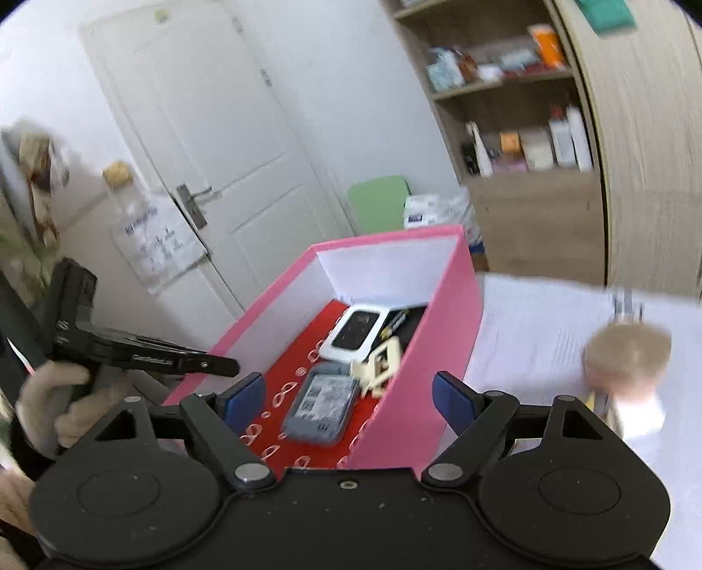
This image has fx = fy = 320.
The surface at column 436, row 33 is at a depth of 86 cm.
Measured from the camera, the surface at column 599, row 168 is 68 cm away.
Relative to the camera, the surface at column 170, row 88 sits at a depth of 100 cm.
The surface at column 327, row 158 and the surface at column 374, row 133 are 33 cm apart.
